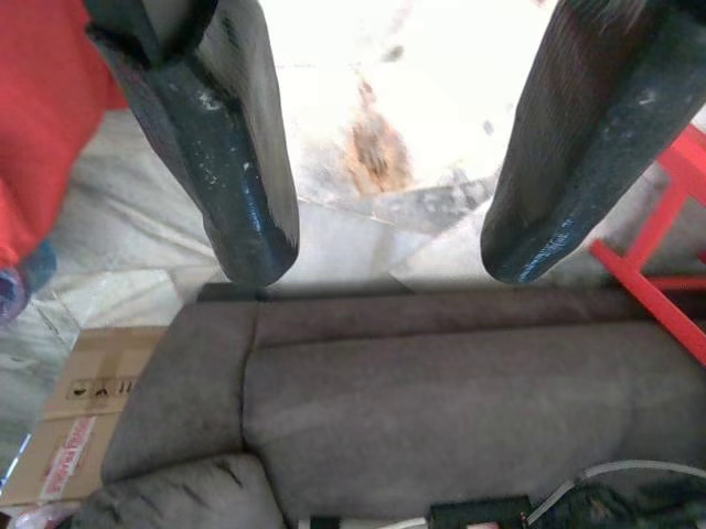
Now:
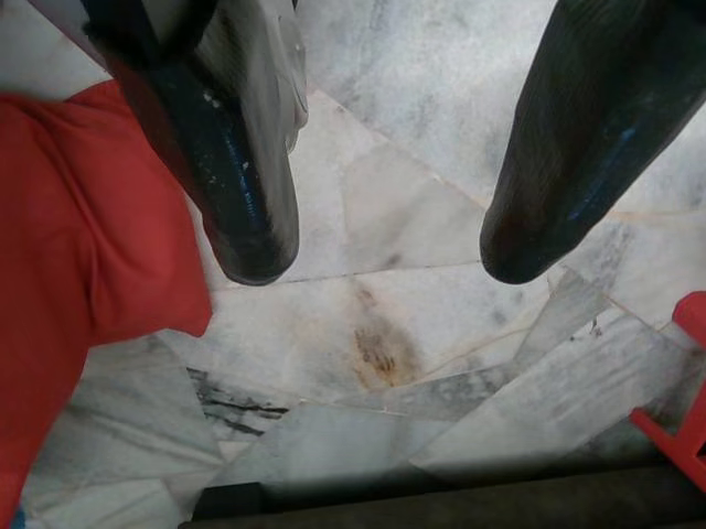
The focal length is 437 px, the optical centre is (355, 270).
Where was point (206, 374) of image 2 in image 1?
hidden
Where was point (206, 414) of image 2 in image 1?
hidden
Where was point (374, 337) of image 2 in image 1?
[370, 137]
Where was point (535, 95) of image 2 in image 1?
on the gripper
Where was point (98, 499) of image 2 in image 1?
[110, 286]
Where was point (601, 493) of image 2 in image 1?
[554, 302]
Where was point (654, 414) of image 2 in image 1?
[612, 246]
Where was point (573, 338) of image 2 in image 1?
hidden
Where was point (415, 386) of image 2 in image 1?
[403, 194]
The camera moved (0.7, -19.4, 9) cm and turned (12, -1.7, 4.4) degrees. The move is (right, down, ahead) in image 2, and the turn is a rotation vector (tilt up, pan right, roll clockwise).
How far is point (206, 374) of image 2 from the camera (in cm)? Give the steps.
In image 1: hidden, so can't triangulate
Depth by eye ~ 77.1 cm
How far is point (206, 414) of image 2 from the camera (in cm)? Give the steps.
In image 1: hidden, so can't triangulate
Depth by eye ~ 82.0 cm
